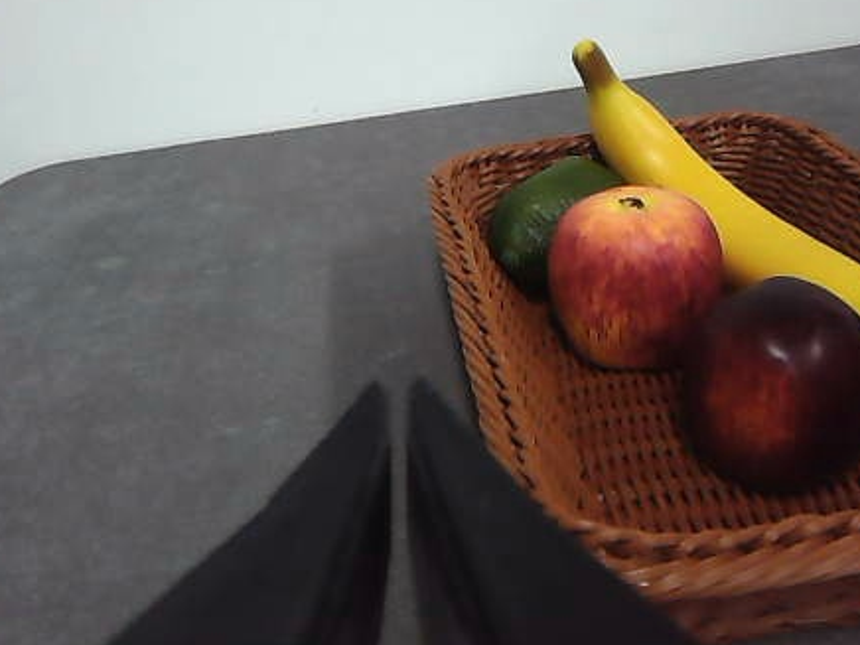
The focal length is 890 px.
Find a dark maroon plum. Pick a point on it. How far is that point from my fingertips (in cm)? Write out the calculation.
Where the fingertips would meet: pixel (406, 407), depth: about 12.3 cm
Dark maroon plum: pixel (782, 379), depth: about 27.6 cm
Ahead = object depth - fingertip depth = 27.6 - 12.3 = 15.3 cm
Right of the fingertips: about 11.6 cm
Down from the fingertips: about 2.8 cm
Total distance = sqrt(ahead^2 + right^2 + down^2) = sqrt(15.3^2 + 11.6^2 + 2.8^2) = 19.4 cm
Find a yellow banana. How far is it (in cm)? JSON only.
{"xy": [722, 202], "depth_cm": 39.8}
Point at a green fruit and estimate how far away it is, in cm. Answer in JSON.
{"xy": [545, 214], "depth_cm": 40.9}
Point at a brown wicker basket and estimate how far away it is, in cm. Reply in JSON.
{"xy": [679, 498], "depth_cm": 30.3}
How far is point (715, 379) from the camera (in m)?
0.292
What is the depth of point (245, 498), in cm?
34.4
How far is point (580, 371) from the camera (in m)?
0.371
